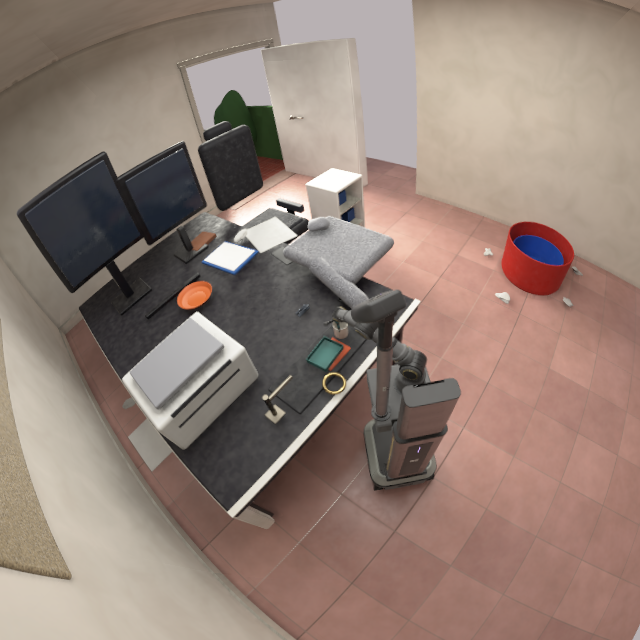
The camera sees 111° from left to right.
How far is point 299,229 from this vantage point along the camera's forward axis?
3.105 metres

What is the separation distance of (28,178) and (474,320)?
4872mm

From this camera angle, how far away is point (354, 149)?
4178mm

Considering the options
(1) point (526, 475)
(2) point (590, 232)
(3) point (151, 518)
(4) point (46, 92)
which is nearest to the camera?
(3) point (151, 518)

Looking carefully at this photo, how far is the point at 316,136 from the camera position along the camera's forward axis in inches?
174.23

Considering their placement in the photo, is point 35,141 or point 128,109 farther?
point 128,109

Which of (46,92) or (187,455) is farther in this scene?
(46,92)

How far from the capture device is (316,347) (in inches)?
72.25

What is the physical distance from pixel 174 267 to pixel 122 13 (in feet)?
7.801

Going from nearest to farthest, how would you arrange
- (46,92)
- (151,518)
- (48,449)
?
1. (48,449)
2. (151,518)
3. (46,92)

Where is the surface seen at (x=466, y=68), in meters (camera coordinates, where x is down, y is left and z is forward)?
(-2.765, -1.611, 2.658)

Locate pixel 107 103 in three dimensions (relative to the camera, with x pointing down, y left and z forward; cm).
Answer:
(-249.6, 245.0, 269.2)

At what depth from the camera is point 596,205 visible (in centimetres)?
264.5

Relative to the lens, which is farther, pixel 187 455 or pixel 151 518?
pixel 151 518

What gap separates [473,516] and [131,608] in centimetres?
201.1

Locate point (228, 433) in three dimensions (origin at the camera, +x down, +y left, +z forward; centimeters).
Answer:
(58.9, 47.5, 160.9)

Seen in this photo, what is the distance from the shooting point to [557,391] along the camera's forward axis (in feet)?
7.284

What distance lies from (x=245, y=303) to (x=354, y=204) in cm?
174.6

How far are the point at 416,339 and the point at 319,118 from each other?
344.5cm

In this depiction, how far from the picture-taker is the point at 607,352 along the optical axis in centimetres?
232.8

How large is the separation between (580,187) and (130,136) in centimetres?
526.9

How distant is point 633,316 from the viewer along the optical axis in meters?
2.506

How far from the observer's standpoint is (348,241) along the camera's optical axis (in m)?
2.239
